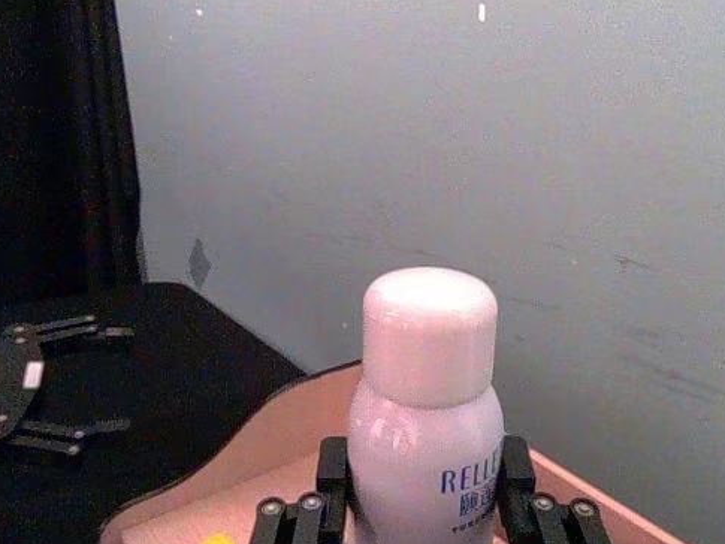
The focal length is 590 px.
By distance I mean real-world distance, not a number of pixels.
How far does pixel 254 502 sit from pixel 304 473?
0.037 metres

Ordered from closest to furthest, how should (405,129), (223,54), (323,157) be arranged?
(405,129), (323,157), (223,54)

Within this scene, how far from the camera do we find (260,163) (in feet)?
2.157

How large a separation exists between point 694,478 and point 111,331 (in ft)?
1.254

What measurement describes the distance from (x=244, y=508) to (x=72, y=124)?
774 mm

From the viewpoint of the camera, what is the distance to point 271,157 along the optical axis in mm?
638

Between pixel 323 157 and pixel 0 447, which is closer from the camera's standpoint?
pixel 0 447

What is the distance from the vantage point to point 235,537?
1.027ft

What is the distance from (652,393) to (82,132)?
864 mm

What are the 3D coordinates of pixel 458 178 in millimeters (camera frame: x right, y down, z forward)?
(71, -70, 435)

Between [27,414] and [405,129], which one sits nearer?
[27,414]

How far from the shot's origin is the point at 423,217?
47.2 cm

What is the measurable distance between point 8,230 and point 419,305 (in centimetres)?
93.5

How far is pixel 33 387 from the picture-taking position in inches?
14.15

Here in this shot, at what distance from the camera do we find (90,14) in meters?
0.880

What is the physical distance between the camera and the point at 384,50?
468 millimetres

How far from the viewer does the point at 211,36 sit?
0.688 meters

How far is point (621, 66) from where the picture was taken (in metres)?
0.322

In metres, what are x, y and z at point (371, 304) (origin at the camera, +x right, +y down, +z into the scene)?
(0.002, 0.007, 0.136)

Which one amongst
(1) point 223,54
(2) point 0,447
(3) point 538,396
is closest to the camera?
(2) point 0,447

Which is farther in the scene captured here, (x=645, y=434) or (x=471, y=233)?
(x=471, y=233)

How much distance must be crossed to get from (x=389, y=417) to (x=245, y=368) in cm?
54.5

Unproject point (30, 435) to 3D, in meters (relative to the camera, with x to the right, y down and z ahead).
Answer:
(-0.188, 0.093, 0.342)
